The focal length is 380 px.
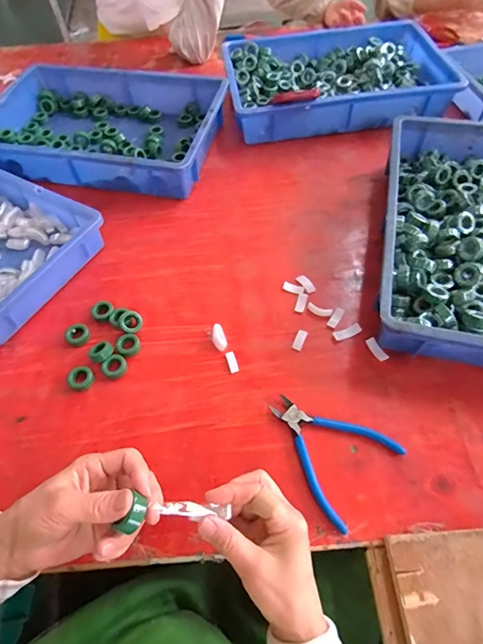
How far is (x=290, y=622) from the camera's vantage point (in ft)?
0.94

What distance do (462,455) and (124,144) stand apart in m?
0.75

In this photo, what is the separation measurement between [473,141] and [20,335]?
77.3cm

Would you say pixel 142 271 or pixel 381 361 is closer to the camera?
pixel 381 361

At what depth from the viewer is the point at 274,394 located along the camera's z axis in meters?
0.47

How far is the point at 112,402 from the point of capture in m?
0.48

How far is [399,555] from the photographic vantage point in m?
0.37

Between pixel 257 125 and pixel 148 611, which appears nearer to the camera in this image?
pixel 148 611

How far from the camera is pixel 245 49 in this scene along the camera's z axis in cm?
82.0

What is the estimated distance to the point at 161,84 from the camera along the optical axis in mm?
784

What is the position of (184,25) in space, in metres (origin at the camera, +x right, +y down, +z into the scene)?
(-0.127, -0.666, 0.861)

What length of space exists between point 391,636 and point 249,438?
222mm

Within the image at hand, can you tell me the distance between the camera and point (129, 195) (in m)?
0.69

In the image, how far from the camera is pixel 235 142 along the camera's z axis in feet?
2.49

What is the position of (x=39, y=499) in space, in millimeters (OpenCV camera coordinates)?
(-158, 139, 301)

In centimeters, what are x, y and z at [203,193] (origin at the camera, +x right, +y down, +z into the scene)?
(-6.7, -22.9, 68.3)

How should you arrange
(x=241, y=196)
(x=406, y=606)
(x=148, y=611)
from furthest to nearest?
(x=241, y=196) → (x=148, y=611) → (x=406, y=606)

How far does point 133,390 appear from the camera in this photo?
48.3 cm

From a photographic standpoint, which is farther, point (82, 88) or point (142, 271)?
point (82, 88)

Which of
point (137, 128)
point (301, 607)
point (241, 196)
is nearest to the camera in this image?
point (301, 607)

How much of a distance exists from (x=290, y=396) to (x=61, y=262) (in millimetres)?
368

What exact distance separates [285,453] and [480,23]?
1.20 m

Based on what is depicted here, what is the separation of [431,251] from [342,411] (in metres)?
0.27
